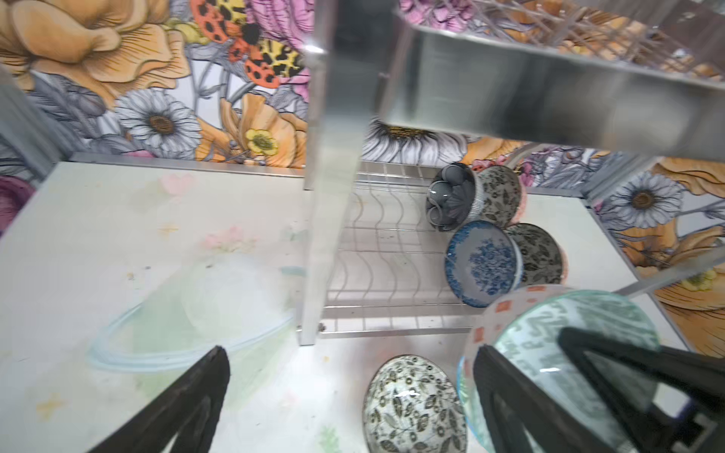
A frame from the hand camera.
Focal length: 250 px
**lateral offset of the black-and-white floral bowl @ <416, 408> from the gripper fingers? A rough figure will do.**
Right: 83 mm.

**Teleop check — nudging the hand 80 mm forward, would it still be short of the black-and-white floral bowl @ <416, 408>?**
Yep.

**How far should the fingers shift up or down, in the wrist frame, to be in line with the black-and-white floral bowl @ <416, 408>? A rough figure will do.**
Down: 261 mm.

